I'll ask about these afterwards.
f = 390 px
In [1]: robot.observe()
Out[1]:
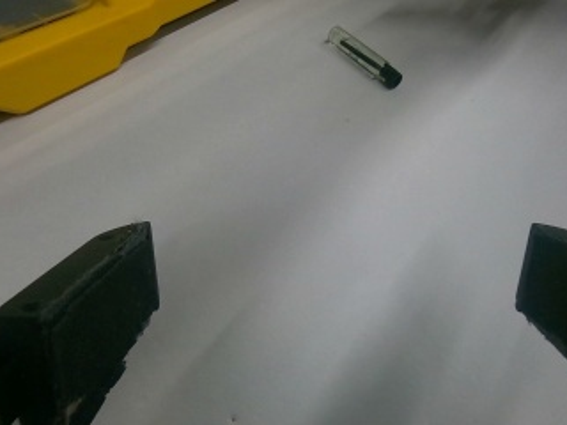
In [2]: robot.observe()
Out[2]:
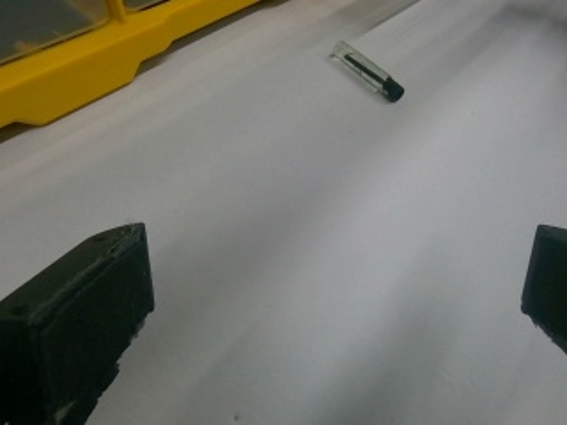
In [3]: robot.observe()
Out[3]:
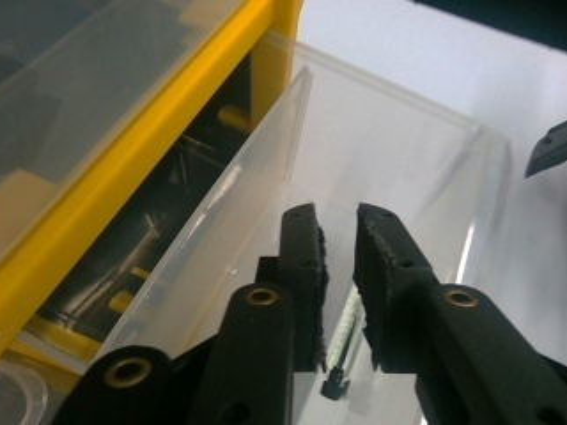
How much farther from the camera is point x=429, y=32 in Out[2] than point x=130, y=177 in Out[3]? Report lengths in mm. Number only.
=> 162
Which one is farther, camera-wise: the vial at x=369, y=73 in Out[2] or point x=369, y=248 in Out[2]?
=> vial at x=369, y=73 in Out[2]
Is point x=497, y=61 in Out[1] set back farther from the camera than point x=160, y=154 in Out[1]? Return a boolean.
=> True
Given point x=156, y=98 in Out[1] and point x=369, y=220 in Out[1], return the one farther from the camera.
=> point x=156, y=98 in Out[1]
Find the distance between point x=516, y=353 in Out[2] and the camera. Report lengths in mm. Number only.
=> 130
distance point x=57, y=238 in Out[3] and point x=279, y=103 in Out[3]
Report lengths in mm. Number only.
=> 81
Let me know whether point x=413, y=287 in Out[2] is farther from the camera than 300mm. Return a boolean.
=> False
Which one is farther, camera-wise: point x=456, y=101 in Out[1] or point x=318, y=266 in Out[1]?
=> point x=456, y=101 in Out[1]
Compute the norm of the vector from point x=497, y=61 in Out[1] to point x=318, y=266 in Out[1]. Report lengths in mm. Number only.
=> 182
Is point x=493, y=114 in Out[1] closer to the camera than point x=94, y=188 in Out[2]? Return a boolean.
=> False
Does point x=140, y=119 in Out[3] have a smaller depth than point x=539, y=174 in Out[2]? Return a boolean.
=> True
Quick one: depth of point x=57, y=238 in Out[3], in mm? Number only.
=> 79
